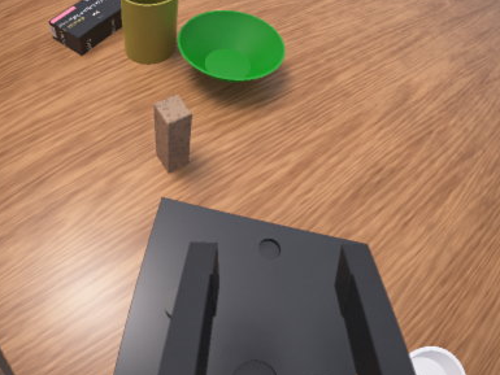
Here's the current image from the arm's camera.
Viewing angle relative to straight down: 30°
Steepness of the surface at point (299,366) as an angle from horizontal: 0°
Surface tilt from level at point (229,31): 48°
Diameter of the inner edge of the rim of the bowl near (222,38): 10 centimeters
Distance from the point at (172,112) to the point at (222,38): 16 centimeters
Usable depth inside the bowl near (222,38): 3 centimeters
